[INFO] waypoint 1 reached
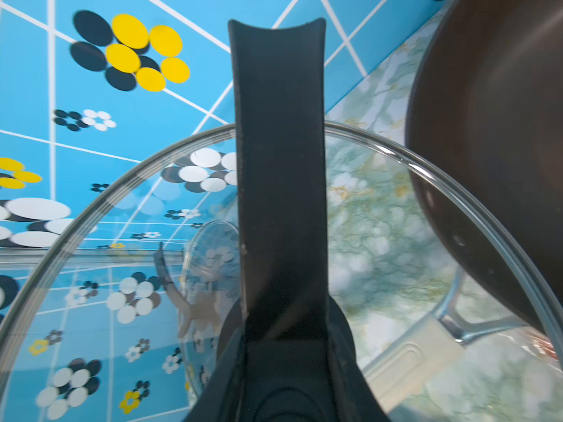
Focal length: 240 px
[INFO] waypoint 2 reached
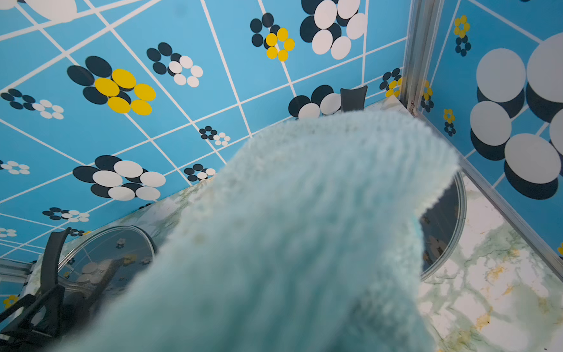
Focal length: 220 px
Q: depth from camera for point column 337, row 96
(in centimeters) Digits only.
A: 51.5
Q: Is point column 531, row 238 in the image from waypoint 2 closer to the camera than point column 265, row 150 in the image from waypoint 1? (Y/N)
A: N
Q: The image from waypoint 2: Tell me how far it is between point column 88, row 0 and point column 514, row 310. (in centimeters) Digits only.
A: 71.5
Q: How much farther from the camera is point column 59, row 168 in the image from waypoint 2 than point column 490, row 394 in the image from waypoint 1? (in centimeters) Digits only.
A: 25.0
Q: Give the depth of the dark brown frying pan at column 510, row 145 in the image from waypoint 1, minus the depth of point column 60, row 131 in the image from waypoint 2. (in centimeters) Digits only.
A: -19.7
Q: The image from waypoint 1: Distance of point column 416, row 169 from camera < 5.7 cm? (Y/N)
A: N
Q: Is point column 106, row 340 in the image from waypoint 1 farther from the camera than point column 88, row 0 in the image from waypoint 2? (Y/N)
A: Y
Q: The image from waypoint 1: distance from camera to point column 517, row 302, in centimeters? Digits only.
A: 16.5
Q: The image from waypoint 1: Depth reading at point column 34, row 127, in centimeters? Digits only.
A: 32.5
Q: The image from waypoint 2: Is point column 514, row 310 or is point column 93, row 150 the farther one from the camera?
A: point column 93, row 150
